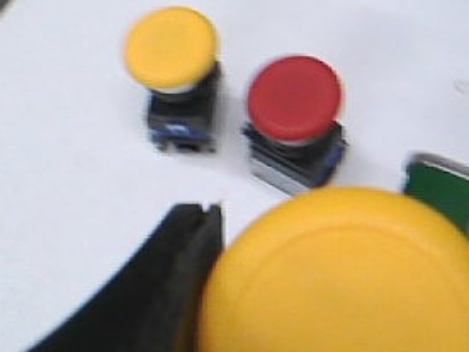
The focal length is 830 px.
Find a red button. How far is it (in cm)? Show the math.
Position in the image: (294, 97)
Opposite edges: (248, 99), (340, 99)
Size in pixels = 340 − 248 = 92 px
True size ≈ 3.6 cm
Depth = focal length × true size / size in pixels = 830 × 3.6 / 92 = 32.5 cm
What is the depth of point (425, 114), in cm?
40.1
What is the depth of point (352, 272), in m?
0.101
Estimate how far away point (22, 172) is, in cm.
38.5
